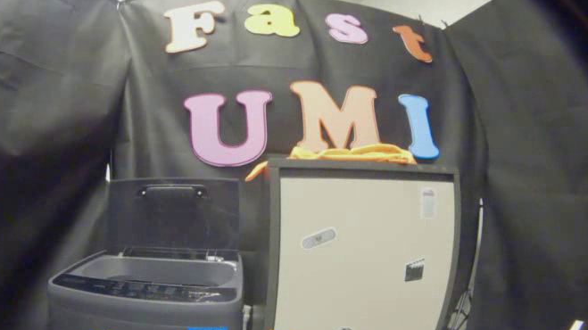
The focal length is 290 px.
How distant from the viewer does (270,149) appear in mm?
997

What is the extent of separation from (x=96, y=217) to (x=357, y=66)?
1.126 meters

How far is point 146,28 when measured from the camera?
3.296 feet

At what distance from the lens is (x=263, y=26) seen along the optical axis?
110.6 cm

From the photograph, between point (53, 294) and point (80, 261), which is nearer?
point (53, 294)

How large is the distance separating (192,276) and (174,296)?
23.5 cm

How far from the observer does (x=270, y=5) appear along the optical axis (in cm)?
114.0

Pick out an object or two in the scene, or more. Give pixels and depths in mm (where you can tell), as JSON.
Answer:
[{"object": "pale cabinet", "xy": [363, 268], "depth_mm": 440}, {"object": "clothes", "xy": [343, 152]}]

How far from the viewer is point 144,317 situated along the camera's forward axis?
0.341 m

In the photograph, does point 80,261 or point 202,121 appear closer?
point 80,261

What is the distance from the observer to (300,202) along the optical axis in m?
0.436

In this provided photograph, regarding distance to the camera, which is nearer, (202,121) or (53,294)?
(53,294)

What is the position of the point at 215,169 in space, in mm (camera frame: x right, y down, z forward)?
(-263, 13, 965)

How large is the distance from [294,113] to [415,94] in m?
0.561

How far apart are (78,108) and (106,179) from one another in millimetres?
285

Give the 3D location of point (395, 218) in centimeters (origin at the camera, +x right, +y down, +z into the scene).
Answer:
(17.6, 9.1, 46.9)

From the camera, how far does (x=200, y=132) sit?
0.980m

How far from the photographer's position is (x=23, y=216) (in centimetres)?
42.4
